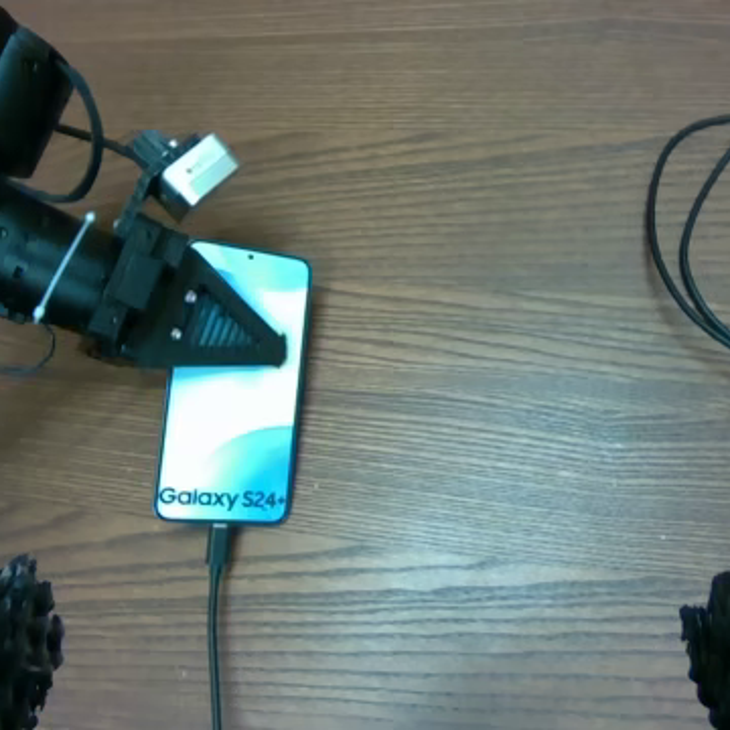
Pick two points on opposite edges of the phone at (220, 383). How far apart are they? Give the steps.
Physical size ≈ 7.4 cm
Endpoints: (172, 378), (301, 393)
Size in the image = √((301 - 172)² + (393 - 378)²) = 130 px
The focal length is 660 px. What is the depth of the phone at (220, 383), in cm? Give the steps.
Depth = focal length · physical size / size in the image = 660 · 7.4 / 130 = 37.6 cm
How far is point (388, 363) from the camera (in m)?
0.410
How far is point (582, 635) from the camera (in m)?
0.346
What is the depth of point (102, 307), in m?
0.310
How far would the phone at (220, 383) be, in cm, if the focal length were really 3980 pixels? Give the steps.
Depth = focal length · physical size / size in the image = 3980 · 7.4 / 130 = 226.6 cm
